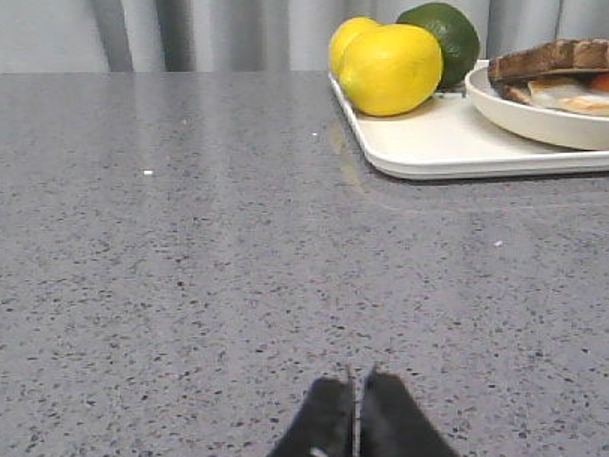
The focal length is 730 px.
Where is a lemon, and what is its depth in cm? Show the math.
Position in the image: (390, 68)
Opposite edges: (339, 70), (441, 70)
Span in the image = 441 - 339 = 102 px
Physical span ≈ 7.5 cm
Distance from the camera = focal length · physical span / span in the image = 730 · 7.5 / 102 = 53.7 cm
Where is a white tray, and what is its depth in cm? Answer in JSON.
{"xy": [444, 140], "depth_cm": 48.9}
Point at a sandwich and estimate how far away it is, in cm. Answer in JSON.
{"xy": [594, 77], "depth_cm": 50.1}
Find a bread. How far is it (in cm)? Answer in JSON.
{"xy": [564, 54], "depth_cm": 46.5}
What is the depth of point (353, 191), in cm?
40.8
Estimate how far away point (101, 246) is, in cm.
34.3
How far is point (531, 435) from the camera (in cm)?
22.2
